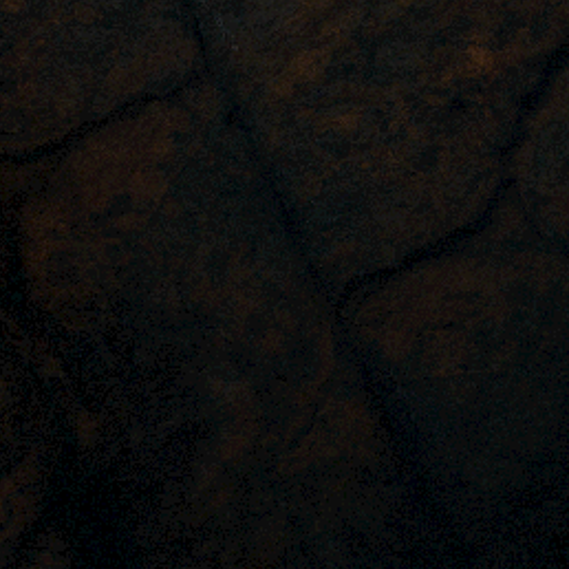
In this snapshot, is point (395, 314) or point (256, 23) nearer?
point (395, 314)

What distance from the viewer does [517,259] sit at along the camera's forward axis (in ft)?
10.9

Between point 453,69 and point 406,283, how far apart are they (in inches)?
42.0

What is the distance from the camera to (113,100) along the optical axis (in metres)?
3.42

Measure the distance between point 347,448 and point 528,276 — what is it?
3.84 ft

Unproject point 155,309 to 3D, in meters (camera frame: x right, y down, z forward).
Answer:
(-0.58, 0.11, 3.42)

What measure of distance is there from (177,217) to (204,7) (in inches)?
42.5

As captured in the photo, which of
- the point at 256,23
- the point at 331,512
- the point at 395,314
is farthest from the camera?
the point at 256,23

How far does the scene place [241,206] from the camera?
3.50 m

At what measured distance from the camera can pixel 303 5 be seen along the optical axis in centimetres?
339

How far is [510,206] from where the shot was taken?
3.45 meters

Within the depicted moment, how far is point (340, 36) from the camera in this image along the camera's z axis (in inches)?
133

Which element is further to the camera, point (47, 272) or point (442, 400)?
point (47, 272)

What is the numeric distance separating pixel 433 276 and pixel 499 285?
316 millimetres

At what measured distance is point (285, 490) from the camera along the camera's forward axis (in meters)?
3.07

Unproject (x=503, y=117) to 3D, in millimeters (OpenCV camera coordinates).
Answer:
(1109, -837, 3381)

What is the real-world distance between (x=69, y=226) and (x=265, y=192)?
3.02 feet

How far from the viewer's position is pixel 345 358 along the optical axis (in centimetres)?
327

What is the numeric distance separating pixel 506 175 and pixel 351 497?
1720mm

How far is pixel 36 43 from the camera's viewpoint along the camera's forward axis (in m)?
3.38

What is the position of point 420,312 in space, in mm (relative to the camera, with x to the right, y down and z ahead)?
(639, 123, 3213)

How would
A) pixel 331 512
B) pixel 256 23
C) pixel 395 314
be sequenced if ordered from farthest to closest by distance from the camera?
pixel 256 23, pixel 395 314, pixel 331 512
